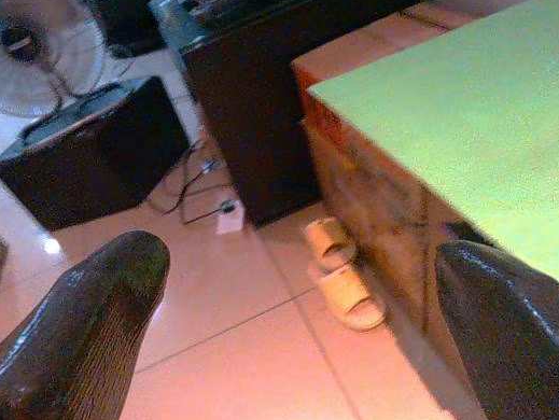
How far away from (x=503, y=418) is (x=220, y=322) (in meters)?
1.01

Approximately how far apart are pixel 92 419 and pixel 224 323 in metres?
1.00

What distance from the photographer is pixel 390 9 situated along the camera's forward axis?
0.96 meters

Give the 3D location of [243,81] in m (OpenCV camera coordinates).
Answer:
(-0.075, -0.271, 0.927)

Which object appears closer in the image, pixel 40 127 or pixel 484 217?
pixel 484 217

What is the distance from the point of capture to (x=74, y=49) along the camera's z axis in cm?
125.2

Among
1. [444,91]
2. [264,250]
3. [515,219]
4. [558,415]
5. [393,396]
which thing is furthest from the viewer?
[264,250]

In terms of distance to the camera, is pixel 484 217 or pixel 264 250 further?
pixel 264 250

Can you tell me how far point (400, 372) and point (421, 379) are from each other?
0.04 meters

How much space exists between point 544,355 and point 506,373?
0.45 inches

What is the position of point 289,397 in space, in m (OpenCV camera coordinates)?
(0.019, 0.377, 0.868)

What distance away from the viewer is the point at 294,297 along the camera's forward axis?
41.09 inches

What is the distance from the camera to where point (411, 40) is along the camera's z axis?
0.86m

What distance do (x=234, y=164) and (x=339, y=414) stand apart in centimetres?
58.2

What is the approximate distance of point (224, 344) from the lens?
3.256ft

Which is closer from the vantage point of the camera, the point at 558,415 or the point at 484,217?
the point at 558,415

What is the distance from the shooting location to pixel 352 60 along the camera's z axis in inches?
33.79

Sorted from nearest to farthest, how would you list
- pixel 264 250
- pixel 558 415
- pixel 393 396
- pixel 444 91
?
pixel 558 415
pixel 444 91
pixel 393 396
pixel 264 250

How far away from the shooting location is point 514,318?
73 mm

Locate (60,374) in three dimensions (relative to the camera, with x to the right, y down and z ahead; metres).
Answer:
(-0.030, 0.023, 0.059)

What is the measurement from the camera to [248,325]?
3.328 feet

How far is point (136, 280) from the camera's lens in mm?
82

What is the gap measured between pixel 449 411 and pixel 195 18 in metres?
0.91
